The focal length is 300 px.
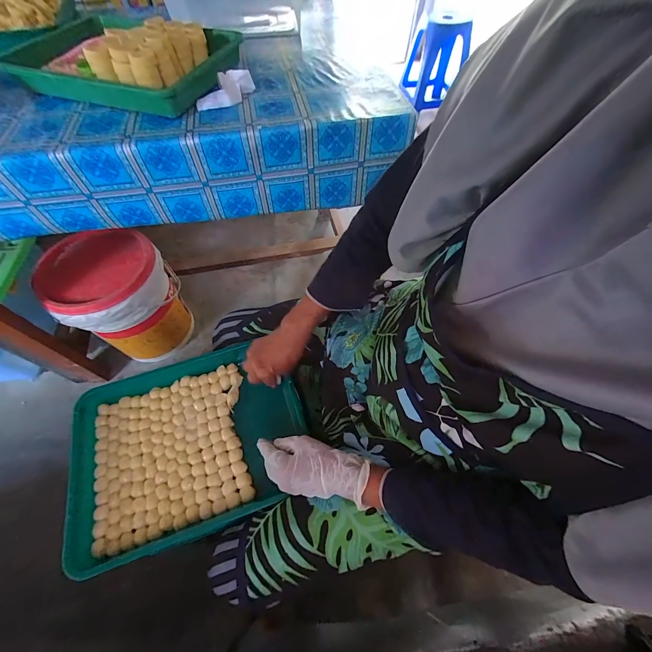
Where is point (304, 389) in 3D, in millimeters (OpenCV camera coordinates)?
(-45, 133, 617)

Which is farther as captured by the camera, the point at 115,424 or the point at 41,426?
the point at 41,426

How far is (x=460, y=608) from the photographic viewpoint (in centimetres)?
50.1

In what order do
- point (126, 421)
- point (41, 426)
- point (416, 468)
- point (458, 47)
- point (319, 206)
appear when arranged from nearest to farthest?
point (416, 468) < point (126, 421) < point (319, 206) < point (41, 426) < point (458, 47)

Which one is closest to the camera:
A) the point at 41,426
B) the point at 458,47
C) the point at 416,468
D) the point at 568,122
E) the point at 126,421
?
the point at 568,122

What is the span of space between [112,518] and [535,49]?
666 millimetres

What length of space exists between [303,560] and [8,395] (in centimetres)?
118.1

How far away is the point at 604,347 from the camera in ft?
0.51

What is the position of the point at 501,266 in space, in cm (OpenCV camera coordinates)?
(11.3, -3.8, 19.0)

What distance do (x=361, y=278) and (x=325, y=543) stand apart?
0.36 m

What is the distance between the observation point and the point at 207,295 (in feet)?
3.81

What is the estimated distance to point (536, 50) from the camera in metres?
0.16

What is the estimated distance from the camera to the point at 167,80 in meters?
0.51

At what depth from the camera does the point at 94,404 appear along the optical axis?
507mm

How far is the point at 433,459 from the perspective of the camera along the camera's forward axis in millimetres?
378

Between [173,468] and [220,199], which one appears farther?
[220,199]

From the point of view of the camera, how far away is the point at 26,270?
3.208 feet

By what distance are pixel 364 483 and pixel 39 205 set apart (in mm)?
657

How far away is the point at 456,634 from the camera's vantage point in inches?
16.73

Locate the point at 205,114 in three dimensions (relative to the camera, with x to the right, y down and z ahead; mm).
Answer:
(-199, -351, 491)

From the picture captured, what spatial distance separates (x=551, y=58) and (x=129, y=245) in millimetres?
952

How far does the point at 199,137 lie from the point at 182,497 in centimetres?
55.1

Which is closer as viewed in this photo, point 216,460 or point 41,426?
point 216,460
